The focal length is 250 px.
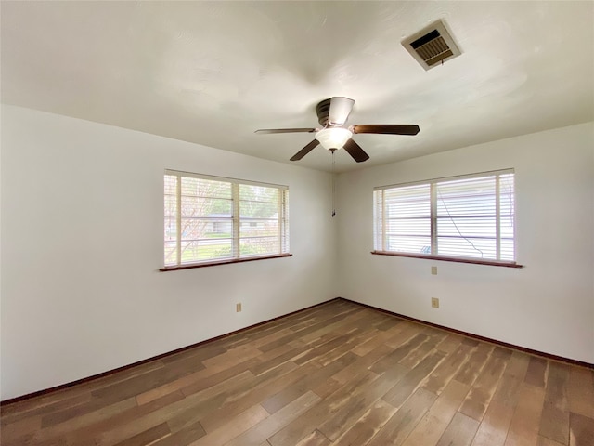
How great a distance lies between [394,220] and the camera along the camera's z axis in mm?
3922

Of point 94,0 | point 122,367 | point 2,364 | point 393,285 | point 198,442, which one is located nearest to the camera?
point 94,0

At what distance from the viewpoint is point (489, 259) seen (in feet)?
9.87

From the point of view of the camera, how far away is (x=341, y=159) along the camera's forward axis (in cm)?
361

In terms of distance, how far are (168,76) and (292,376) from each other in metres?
2.58

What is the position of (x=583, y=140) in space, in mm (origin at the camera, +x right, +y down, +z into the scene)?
(2762, -792, 2416)

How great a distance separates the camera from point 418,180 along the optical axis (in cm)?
357

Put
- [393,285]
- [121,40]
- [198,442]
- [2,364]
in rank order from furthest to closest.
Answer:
1. [393,285]
2. [2,364]
3. [198,442]
4. [121,40]

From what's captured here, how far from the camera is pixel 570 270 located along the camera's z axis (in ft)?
8.18

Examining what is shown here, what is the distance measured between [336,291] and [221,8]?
4.33 meters

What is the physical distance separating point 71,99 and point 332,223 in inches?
146

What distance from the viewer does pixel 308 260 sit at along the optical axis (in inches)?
164

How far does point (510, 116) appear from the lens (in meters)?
2.23

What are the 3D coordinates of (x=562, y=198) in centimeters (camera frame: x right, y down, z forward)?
(267, -25, 252)

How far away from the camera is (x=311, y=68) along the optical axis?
149cm

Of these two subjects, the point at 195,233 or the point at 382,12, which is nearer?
the point at 382,12

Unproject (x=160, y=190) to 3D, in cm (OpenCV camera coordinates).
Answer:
(-146, -34, 266)

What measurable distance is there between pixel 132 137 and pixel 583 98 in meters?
3.88

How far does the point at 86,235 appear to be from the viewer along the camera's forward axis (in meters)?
2.27

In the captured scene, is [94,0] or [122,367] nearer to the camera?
[94,0]

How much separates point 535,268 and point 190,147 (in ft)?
13.1

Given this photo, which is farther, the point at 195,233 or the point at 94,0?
the point at 195,233

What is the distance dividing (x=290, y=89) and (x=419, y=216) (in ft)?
9.01
